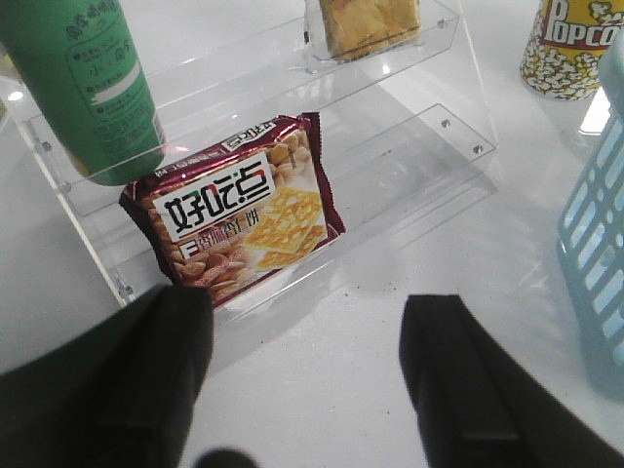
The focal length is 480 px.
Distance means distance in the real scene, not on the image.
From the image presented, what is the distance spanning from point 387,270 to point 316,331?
8.1 cm

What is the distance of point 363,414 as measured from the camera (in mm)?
338

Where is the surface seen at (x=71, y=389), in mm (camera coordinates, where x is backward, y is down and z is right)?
(-73, 27, -37)

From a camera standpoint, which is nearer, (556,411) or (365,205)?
(556,411)

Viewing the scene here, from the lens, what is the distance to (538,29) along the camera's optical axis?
50.3 cm

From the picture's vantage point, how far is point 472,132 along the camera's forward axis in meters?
0.505

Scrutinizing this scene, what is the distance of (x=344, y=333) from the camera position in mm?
373

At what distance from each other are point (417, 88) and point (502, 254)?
22.8cm

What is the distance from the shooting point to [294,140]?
0.333 metres

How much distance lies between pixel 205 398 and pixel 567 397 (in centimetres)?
26.0

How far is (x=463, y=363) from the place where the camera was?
8.8 cm

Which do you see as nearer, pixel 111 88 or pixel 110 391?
pixel 110 391

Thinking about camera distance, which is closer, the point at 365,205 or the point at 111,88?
the point at 111,88

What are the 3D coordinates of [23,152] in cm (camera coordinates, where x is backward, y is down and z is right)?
(-49.1, -6.1, -29.4)

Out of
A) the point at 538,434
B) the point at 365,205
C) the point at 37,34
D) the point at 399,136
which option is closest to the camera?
the point at 538,434

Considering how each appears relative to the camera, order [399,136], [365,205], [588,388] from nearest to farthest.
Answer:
[588,388] < [365,205] < [399,136]

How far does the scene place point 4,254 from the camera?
417 millimetres

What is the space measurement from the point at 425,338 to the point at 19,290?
403 millimetres

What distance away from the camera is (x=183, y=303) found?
105 millimetres

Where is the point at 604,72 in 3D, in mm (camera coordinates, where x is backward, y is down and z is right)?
(-293, -85, 178)

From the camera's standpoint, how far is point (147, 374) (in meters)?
0.084

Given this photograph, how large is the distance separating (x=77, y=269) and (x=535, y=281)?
385 mm

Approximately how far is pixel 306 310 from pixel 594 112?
1.262ft
